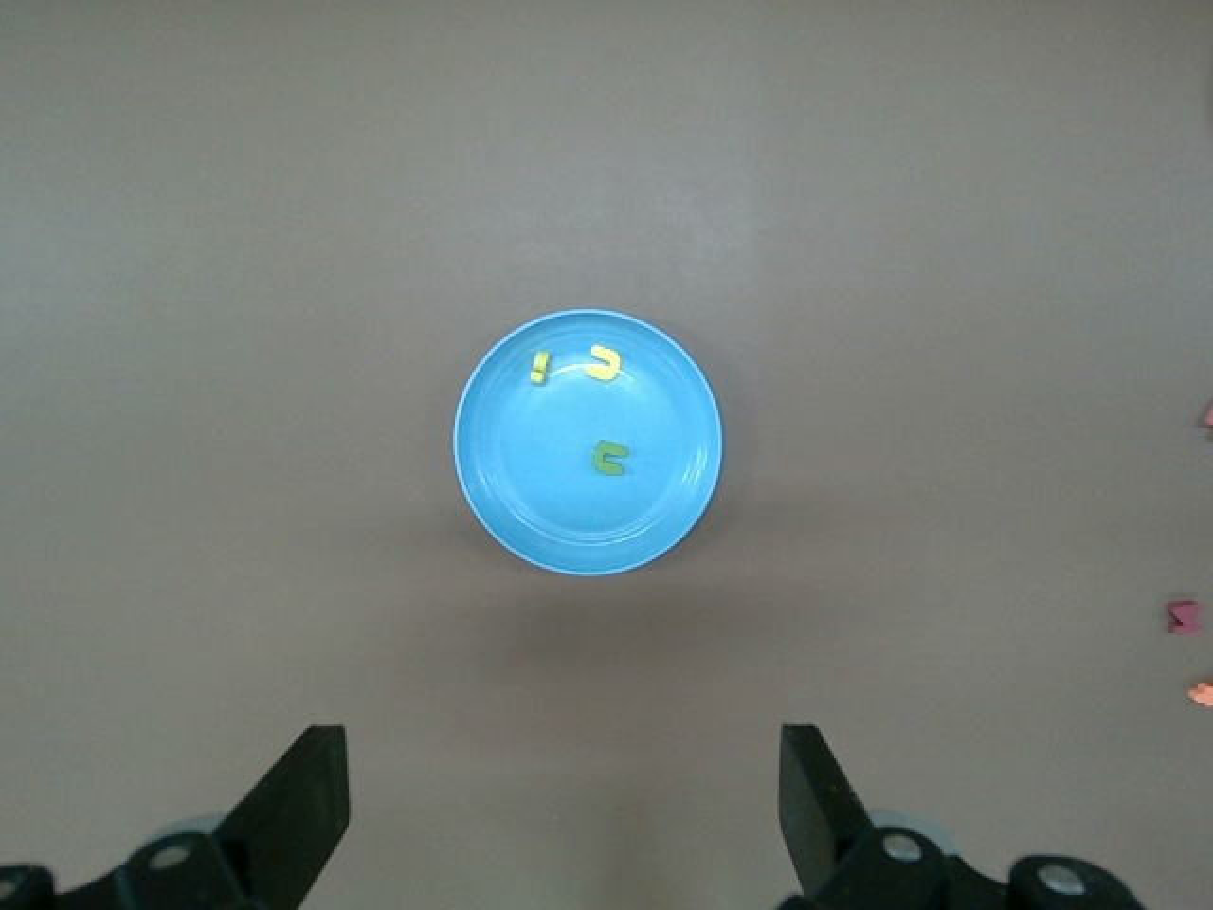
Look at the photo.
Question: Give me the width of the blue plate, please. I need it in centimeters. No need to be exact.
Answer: ~20 cm

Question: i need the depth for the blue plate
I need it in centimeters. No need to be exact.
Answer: ~56 cm

